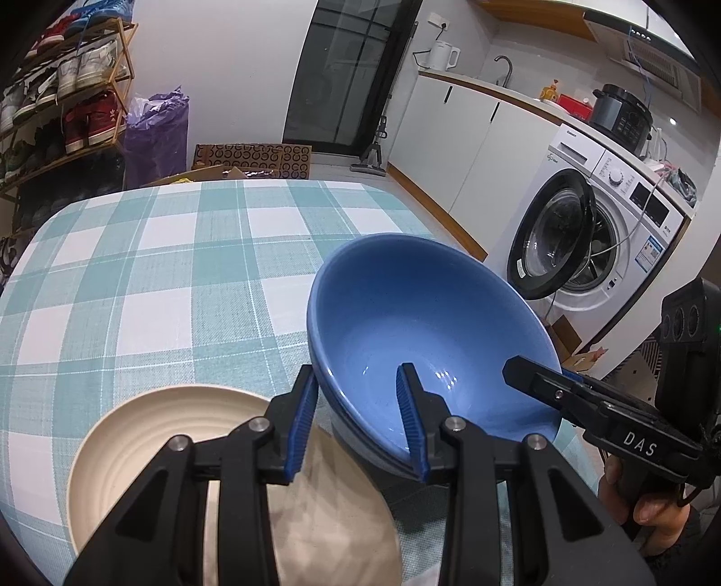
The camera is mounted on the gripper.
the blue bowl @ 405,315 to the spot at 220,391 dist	5.6 in
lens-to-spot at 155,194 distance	13.1 in
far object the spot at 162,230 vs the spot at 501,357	the spot at 162,230
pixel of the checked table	157,270
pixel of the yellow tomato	not in view
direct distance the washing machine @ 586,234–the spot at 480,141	36.7 in
